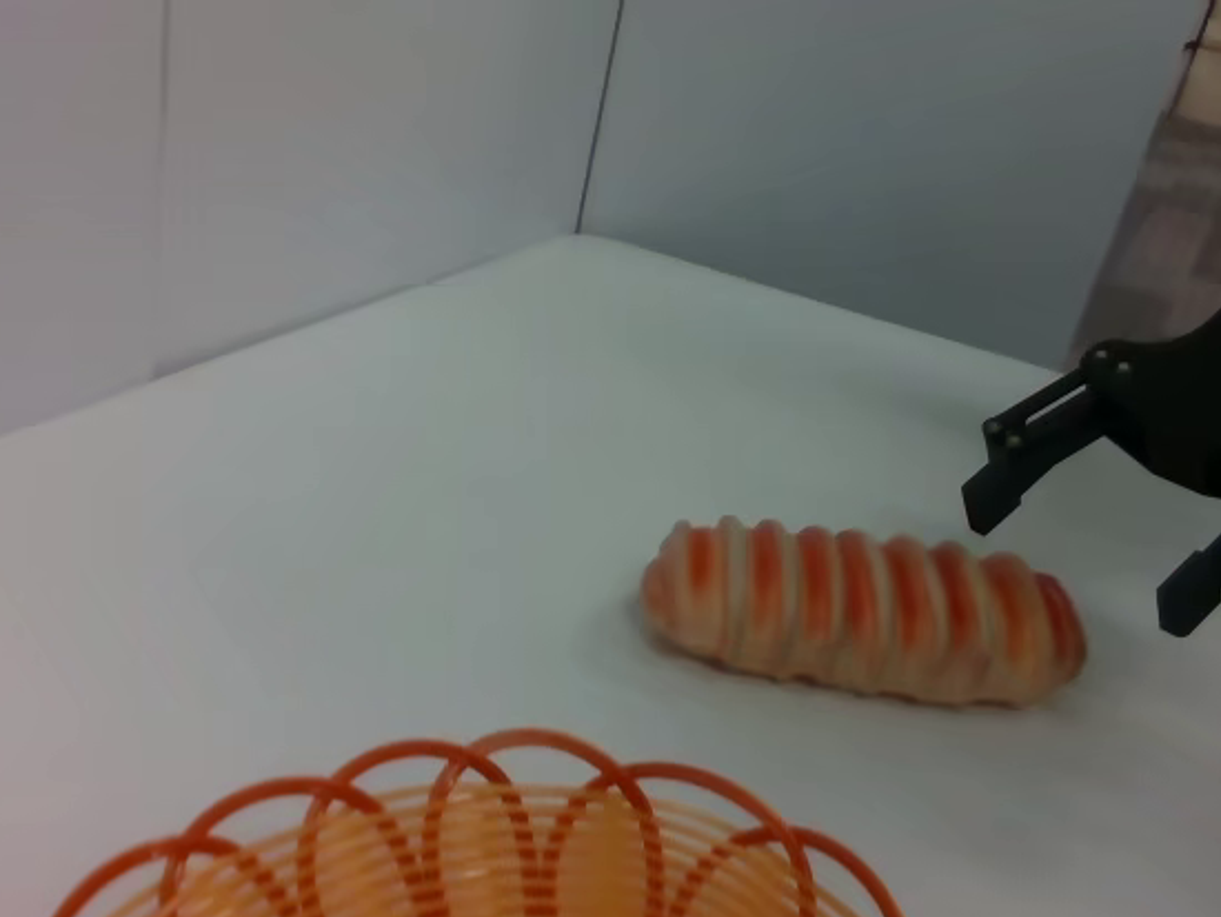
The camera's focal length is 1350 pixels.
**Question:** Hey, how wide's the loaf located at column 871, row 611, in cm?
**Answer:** Roughly 5.1 centimetres.

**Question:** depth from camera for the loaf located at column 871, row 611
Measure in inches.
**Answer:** About 16.5 inches from the camera.

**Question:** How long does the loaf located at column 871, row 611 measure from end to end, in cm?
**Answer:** 14.5 centimetres end to end.

